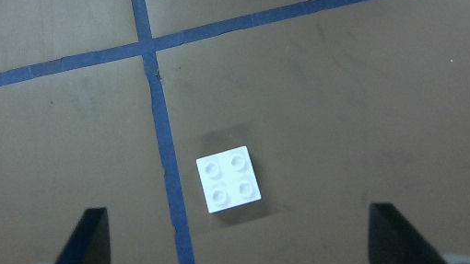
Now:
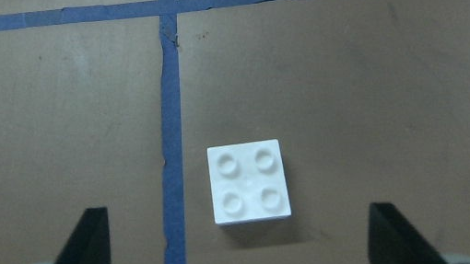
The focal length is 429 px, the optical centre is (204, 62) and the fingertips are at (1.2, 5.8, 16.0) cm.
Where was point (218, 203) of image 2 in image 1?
[210, 198]
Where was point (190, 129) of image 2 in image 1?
[180, 143]
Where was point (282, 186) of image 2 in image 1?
[252, 179]
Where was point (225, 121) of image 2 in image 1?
[205, 134]
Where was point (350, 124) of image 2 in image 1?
[296, 123]
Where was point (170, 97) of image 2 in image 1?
[160, 120]
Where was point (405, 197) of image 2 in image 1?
[340, 171]
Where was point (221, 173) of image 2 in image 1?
[209, 177]
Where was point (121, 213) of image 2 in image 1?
[136, 214]
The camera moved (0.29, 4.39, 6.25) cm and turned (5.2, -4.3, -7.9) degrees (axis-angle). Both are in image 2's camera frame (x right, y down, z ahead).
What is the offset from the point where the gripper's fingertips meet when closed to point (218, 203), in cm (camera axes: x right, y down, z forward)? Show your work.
In image 1: (210, 198)
Lens distortion: small
Without the rotation = (210, 198) rotated by (-5.2, 4.3, 7.9) degrees = (221, 244)
Disparity in y = 244 - 203 = 41 px
Pixels from centre = 244 - 62 = 182 px
Depth = (focal length · move down - pixels from centre · move ahead) / disparity = (429 · 4.39 - 182 · 6.25) / 41 = (1883.31 - 1137.5) / 41 = 745.81 / 41 = 18.2 cm
Right of the camera = (x - centre x) · depth / focal length = (218 - 204) · 18.2 / 429 = 0.6 cm
Down from the camera = (y - centre y) · depth / focal length = (203 - 62) · 18.2 / 429 = 6.0 cm
From the fingertips = (right, down, depth) - fingertips = (0.6, 6.0, 18.2) - (1.2, 5.8, 16.0) = (-0.6, 0.2, 2.2) cm
Between the fingers? no
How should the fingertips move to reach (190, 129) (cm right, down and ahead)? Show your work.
In image 1: (180, 143)
Lens distortion: small
Without the rotation = (180, 143) rotated by (-5.2, 4.3, 7.9) degrees = (198, 182)
Disparity in y = 182 - 129 = 53 px
Pixels from centre = 182 - 62 = 120 px
Depth = (focal length · move down - pixels from centre · move ahead) / disparity = (429 · 4.39 - 120 · 6.25) / 53 = (1883.31 - 750) / 53 = 1133.31 / 53 = 21.4 cm
Right of the camera = (x - centre x) · depth / focal length = (190 - 204) · 21.4 / 429 = -0.7 cm
Down from the camera = (y - centre y) · depth / focal length = (129 - 62) · 21.4 / 429 = 3.3 cm
From the fingertips = (right, down, depth) - fingertips = (-0.7, 3.3, 21.4) - (1.2, 5.8, 16.0) = (-1.9, -2.5, 5.4) cm
Between the fingers? no
